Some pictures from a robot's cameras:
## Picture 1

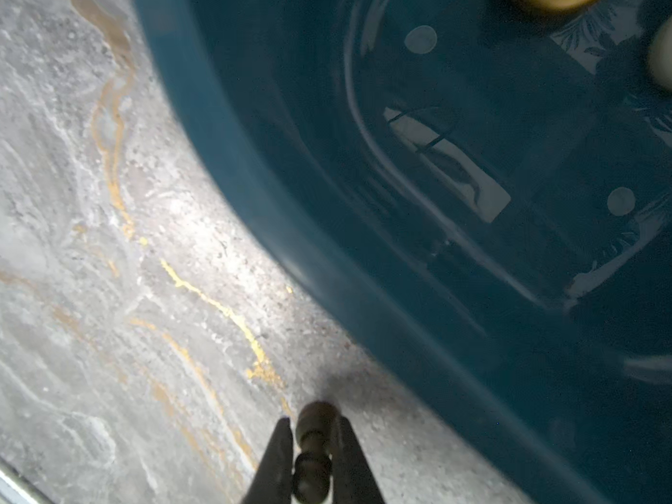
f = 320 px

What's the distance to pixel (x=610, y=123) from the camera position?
0.087 metres
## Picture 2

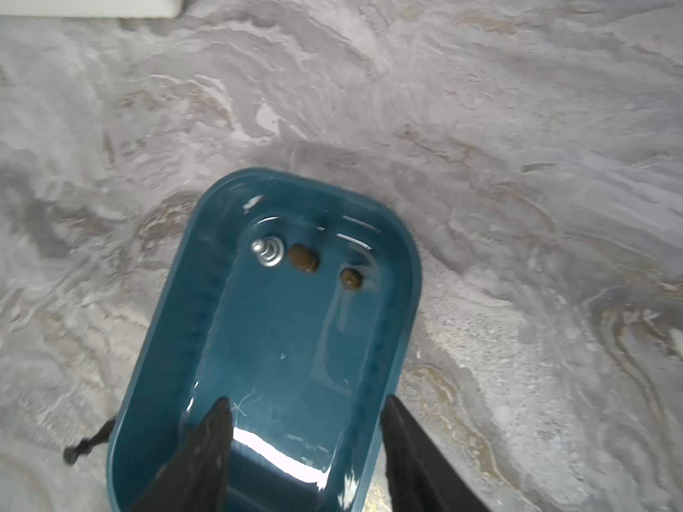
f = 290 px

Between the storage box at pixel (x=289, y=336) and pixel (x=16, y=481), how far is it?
0.290 metres
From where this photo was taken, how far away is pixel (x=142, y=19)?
0.303 metres
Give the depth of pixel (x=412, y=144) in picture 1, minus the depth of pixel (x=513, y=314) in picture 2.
-0.147 metres
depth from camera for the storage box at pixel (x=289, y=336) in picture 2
0.239 metres
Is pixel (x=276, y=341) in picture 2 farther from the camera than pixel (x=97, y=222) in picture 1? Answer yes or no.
Yes
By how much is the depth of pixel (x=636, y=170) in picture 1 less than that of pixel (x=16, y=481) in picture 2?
0.147 metres
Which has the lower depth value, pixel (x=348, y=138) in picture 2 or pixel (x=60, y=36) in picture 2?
Pixel (x=348, y=138) in picture 2
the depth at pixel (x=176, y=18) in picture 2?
0.299 metres
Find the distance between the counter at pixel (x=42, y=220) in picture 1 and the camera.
0.103 metres
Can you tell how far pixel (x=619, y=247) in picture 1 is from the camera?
0.092 metres
